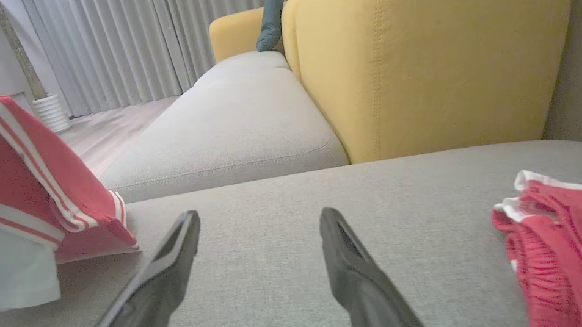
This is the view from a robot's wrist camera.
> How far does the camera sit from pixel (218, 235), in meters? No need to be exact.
Around 0.29 m.
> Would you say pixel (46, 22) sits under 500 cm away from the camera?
Yes.
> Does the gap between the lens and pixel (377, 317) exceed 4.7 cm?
Yes.
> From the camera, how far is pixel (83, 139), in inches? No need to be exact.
Around 98 in.
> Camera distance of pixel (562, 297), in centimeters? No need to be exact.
Around 16 cm.
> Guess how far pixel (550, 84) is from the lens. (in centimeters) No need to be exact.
Around 51 cm.
